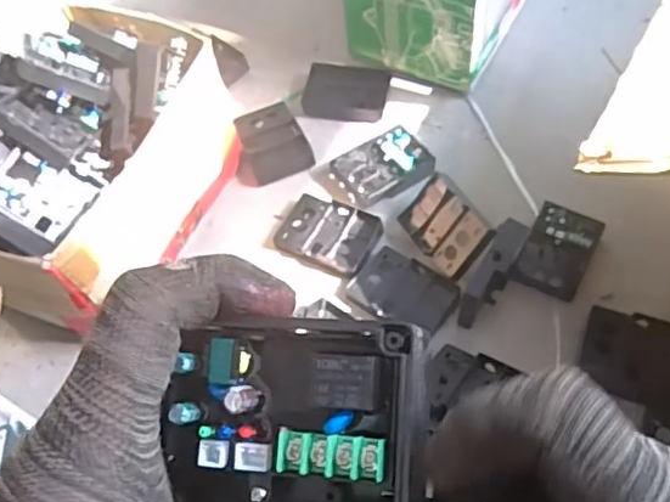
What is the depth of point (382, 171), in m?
0.960
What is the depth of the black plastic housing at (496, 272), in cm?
86.1
